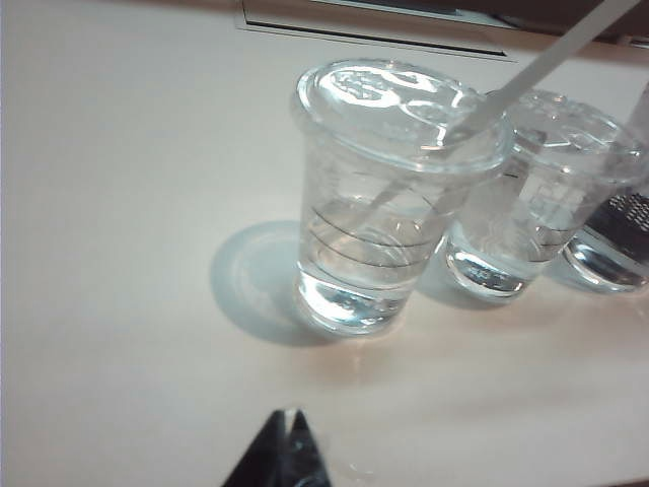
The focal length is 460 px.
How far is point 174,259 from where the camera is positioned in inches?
11.12

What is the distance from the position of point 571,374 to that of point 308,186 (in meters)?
0.19

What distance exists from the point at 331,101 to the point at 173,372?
0.15m

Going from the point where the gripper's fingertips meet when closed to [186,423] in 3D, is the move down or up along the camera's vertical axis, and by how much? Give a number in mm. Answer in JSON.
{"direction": "down", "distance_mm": 44}

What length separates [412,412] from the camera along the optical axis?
235 mm

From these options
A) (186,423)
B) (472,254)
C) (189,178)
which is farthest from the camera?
(189,178)

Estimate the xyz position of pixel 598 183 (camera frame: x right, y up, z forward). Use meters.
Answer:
(0.136, 0.031, 0.236)

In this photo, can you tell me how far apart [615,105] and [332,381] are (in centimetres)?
60.8

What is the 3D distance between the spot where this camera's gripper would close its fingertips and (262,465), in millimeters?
16

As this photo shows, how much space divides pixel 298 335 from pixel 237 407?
0.05 m

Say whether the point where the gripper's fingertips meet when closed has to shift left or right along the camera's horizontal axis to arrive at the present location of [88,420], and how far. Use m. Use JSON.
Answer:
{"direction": "left", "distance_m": 0.099}

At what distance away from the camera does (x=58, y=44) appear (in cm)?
46.6

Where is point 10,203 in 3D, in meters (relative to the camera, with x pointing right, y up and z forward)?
(-0.205, 0.026, 0.293)

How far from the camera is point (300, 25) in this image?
63.0 centimetres

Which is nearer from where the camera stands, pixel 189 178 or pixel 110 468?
pixel 110 468

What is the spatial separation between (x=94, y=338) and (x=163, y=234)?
8.3cm

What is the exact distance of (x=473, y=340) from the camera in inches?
10.90

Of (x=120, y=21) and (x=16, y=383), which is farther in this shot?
(x=120, y=21)

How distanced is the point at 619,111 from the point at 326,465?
0.63 meters

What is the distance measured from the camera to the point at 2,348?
22.3cm

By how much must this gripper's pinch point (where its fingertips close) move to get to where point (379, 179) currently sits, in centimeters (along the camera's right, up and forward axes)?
(2.7, 6.4, 8.5)

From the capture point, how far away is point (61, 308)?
0.802 ft

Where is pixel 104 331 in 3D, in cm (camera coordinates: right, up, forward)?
(-11.8, -4.5, 23.9)

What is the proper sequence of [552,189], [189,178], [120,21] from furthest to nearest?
[120,21]
[189,178]
[552,189]

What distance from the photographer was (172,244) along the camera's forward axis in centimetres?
29.2

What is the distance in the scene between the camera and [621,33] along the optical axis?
0.88m
